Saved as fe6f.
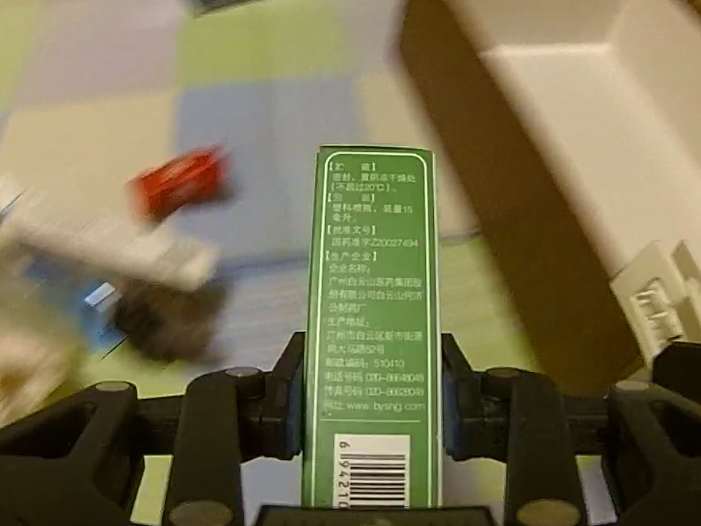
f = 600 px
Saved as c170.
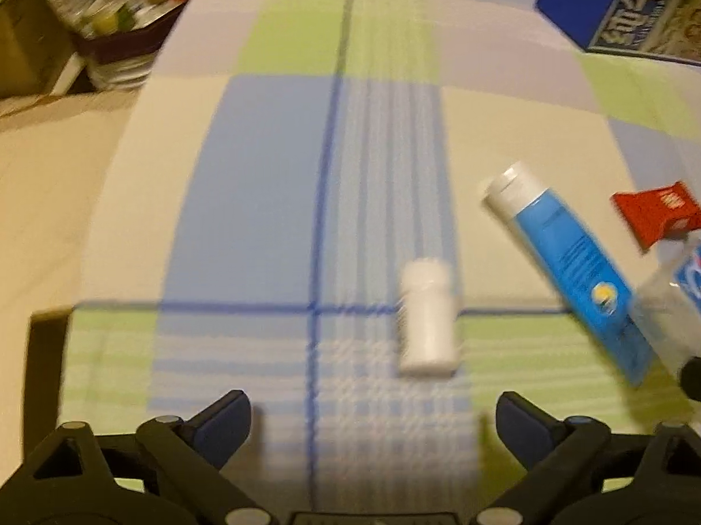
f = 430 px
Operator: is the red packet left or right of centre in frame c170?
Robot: right
